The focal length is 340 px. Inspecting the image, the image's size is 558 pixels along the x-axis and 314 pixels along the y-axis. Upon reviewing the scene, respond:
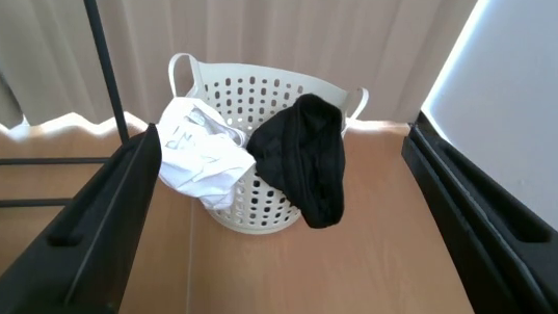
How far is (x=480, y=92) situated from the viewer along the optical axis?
1055mm

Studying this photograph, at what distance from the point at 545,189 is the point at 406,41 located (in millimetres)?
559

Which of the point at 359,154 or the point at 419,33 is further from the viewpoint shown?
the point at 359,154

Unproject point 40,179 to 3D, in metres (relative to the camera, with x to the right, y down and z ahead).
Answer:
(-0.725, 0.068, 0.983)

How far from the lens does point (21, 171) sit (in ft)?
3.272

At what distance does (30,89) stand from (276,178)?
89.2cm

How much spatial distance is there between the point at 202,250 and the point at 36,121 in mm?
739

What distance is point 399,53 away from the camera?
112.4 centimetres

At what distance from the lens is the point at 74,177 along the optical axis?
3.297 feet

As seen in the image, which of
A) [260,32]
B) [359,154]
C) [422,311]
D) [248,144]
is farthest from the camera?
[359,154]

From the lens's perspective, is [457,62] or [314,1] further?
[457,62]

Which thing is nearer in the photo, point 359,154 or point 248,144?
point 248,144

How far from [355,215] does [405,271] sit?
0.203 meters

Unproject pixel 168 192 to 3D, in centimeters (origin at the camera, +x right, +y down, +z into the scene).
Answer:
(-33.2, 10.8, 100.6)

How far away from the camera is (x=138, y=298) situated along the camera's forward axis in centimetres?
77.6

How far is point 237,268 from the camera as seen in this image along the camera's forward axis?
86.2cm

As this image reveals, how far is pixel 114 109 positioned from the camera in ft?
2.649

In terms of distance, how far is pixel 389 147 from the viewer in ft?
4.271

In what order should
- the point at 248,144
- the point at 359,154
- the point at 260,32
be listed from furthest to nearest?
the point at 359,154 > the point at 260,32 > the point at 248,144

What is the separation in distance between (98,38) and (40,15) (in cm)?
37.6

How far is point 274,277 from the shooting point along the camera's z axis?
0.859 metres

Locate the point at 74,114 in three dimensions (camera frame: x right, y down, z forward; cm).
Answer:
(-72.3, -14.9, 115.3)

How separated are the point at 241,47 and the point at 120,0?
1.192 feet
